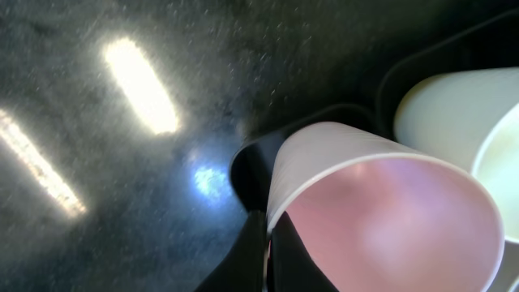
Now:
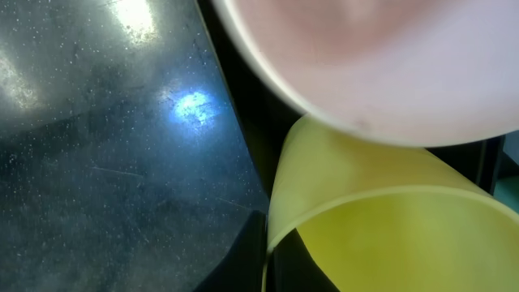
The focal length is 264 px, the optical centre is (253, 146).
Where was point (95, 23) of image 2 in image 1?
[171, 205]
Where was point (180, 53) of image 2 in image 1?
[221, 213]
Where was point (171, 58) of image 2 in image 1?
[216, 216]
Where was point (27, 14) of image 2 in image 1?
[133, 207]
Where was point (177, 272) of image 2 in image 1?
out of view
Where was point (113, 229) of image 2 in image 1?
out of view
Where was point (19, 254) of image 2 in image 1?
out of view
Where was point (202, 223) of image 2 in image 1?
out of view
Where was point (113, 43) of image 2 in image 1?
[181, 214]
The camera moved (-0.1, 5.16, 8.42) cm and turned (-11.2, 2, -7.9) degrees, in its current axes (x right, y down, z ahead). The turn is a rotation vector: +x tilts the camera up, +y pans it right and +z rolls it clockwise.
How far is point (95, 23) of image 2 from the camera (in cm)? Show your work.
Same point in image 1: (171, 205)
Lens distortion: small
Without the rotation = (171, 205) rotated by (11.2, -2, 7.9) degrees = (159, 141)
Shift in y = 141 - 23 = 118 px
Pixels from centre = 141 - 146 = -5 px
Depth = (focal length · move down - pixels from centre · move ahead) / shift = (264 · 5.16 - (-5) · 8.42) / 118 = (1362.24 - (-42.1)) / 118 = 1404.34 / 118 = 11.9 cm
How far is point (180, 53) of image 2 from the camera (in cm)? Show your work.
Same point in image 1: (221, 213)
Lens distortion: small
Without the rotation = (221, 213) rotated by (11.2, -2, 7.9) degrees = (207, 155)
Shift in y = 155 - 53 = 102 px
Pixels from centre = 155 - 146 = 9 px
Depth = (focal length · move down - pixels from centre · move ahead) / shift = (264 · 5.16 - 9 · 8.42) / 102 = (1362.24 - 75.78) / 102 = 1286.46 / 102 = 12.6 cm
